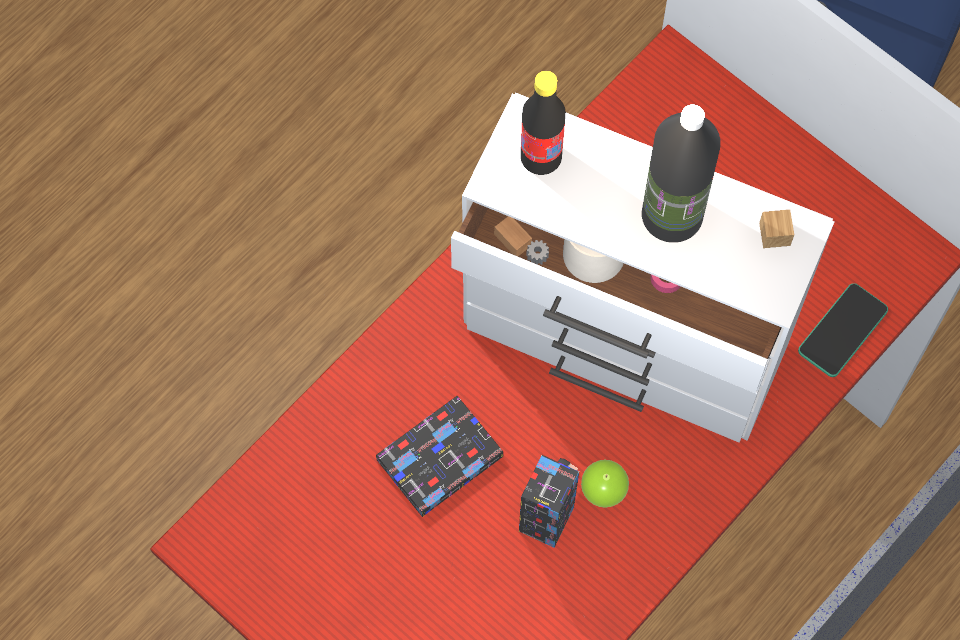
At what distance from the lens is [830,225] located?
306.5 centimetres

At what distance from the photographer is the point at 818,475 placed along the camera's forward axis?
4367mm

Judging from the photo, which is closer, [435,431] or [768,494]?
[435,431]

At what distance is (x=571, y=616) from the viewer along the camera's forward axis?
11.040 ft

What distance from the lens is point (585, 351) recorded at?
339.7 cm

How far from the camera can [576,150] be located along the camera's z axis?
310.8 cm

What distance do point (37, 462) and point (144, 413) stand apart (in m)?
0.235

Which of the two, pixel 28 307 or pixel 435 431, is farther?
pixel 28 307

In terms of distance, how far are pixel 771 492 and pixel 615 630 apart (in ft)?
3.524

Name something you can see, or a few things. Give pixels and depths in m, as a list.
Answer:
- phone [843,330]: 3.532 m

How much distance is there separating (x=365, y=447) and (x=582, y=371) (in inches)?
14.54

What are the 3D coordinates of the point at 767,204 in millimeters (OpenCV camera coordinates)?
(409, -164, 3077)

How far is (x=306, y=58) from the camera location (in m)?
4.712

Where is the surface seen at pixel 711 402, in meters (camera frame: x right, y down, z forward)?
(0.359, 0.128, 3.354)

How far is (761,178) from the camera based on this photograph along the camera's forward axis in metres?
3.641

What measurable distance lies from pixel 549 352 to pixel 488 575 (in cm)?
37.0

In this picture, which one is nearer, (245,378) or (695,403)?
(695,403)

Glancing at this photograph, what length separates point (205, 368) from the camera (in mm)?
4449
